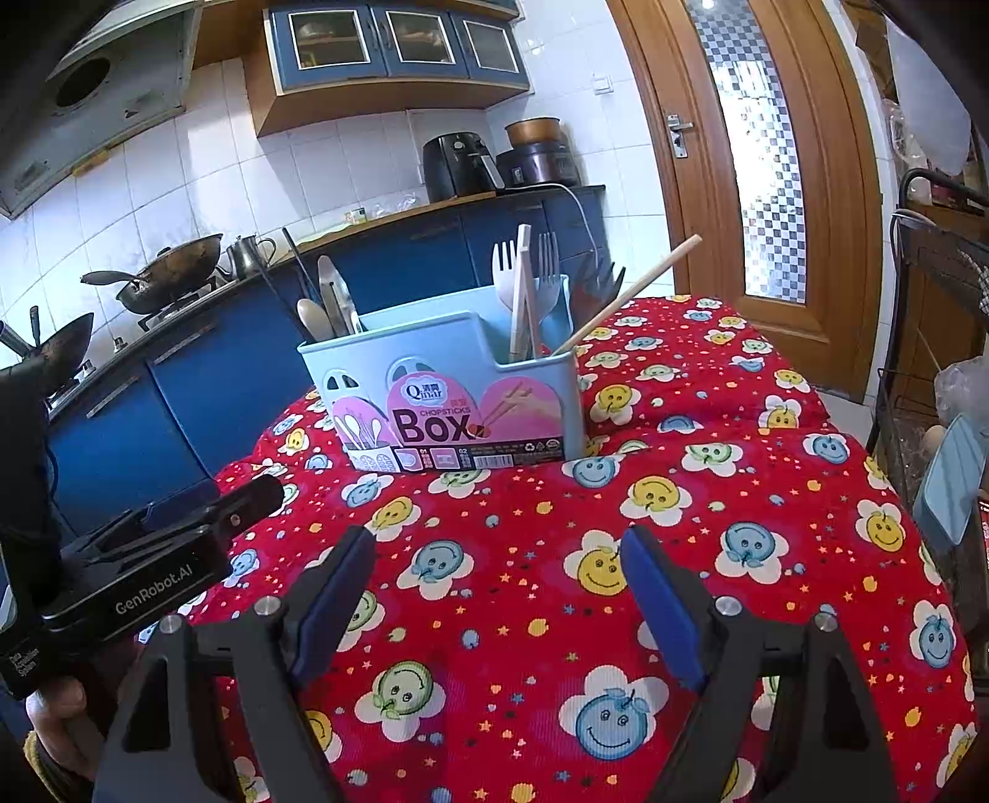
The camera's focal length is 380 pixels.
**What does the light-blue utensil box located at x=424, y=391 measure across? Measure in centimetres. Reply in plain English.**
The real width of the light-blue utensil box located at x=424, y=391 is roughly 12.8 centimetres.

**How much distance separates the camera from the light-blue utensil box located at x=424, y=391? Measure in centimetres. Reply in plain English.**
In this image, the depth of the light-blue utensil box located at x=424, y=391 is roughly 23.3 centimetres.

